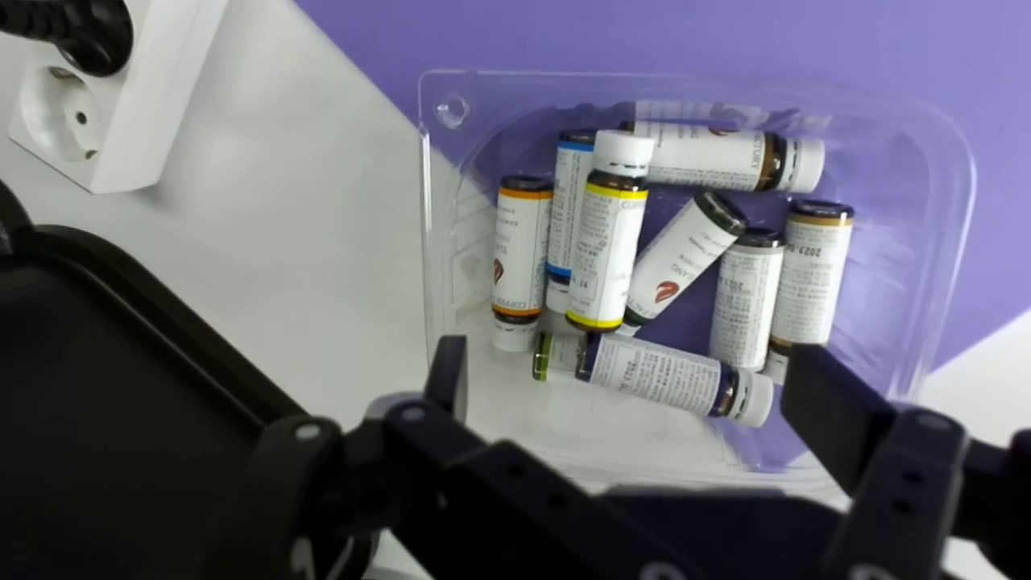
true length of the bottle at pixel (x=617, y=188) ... 78 millimeters
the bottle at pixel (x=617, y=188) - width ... 23 millimeters
